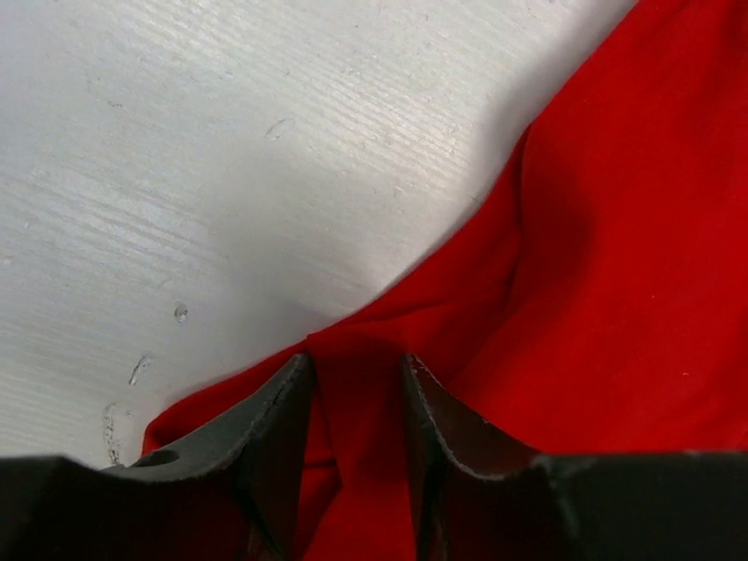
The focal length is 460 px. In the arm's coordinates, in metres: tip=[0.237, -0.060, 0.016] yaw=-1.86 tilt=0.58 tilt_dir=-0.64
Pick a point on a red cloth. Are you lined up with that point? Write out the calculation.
Red cloth: at (580, 314)
Where the gripper would land: (356, 359)
Error right in the picture ≈ 0.063 m
Error up in the picture ≈ 0.019 m
Picture right, in the arm's axes = (cos(yaw), sin(yaw)) = (cos(-1.86), sin(-1.86)) = (-0.285, -0.958)
Picture up, in the arm's axes = (-sin(yaw), cos(yaw)) = (0.958, -0.285)
Move = error right · picture right + error up · picture up = 0.063 · (-0.285, -0.958) + 0.019 · (0.958, -0.285) = (0.000, -0.066) m
Goal = tip + move = (0.237, -0.060) + (0.000, -0.066) = (0.237, -0.126) m
Distance to move = √(0.000² + (-0.066)²) = 0.066 m
Lined up (within 0.02 m)? 0.066 ≥ 0.02, so no
